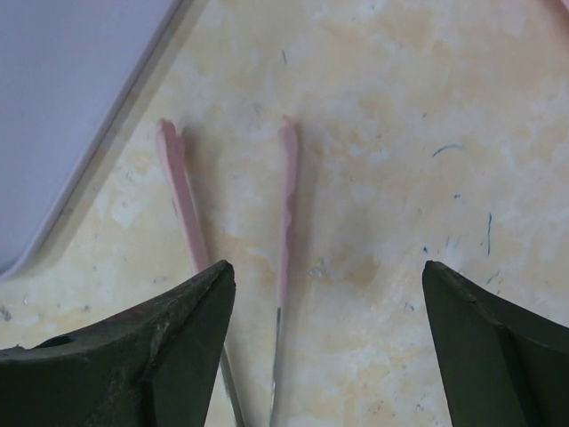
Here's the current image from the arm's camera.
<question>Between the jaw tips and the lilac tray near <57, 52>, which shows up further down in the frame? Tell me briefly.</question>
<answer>In the frame, the jaw tips appear further down.</answer>
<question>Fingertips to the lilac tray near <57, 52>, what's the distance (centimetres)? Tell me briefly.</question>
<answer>18.6 cm from the fingertips.</answer>
